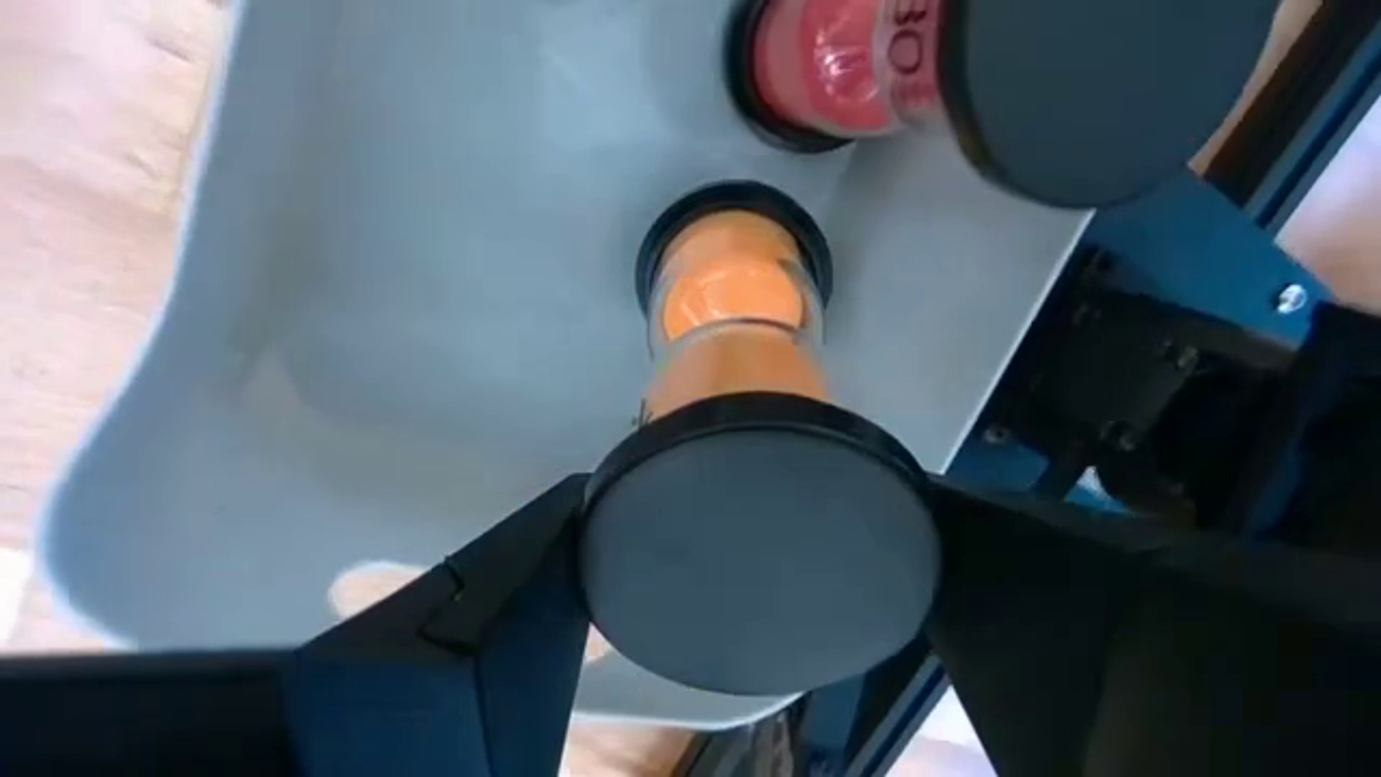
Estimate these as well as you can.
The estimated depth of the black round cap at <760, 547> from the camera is 8.2 centimetres.
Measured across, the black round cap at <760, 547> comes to 4.2 centimetres.
